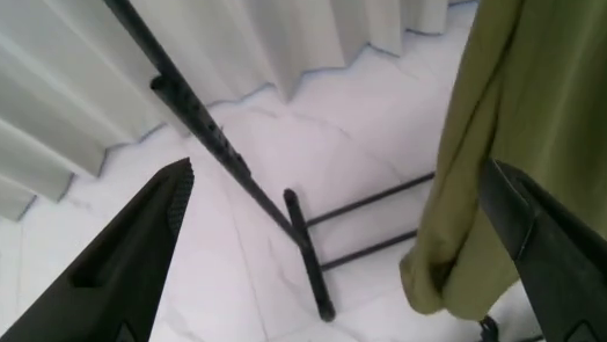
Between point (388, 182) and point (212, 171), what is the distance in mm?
587

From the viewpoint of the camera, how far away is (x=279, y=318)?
1.007m

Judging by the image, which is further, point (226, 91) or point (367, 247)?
point (226, 91)

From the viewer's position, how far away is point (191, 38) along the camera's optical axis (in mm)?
1111

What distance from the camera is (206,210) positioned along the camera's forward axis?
1.217 meters

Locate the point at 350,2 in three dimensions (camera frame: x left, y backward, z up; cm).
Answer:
(-14.8, -118.6, 52.6)

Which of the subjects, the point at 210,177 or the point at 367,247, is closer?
the point at 367,247

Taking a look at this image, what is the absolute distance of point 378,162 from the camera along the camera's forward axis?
1.158 meters

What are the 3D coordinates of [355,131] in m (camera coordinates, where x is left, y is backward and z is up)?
(-0.169, -1.229, 0.127)

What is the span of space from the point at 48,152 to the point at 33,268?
0.409 m

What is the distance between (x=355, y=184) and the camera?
3.744ft

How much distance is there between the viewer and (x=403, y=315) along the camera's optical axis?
93.9 centimetres

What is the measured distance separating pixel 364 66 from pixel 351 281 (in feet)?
2.472

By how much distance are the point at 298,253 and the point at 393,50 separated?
77.5 cm

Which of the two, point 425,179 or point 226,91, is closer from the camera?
point 425,179

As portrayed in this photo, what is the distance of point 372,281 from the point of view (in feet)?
3.273

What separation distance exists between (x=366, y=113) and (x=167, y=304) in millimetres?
860

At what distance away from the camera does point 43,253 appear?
1.282 meters

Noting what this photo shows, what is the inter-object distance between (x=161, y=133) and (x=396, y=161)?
33.79 inches

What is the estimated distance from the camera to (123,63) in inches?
42.13

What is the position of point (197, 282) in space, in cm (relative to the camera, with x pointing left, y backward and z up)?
(31.4, -110.9, -33.2)
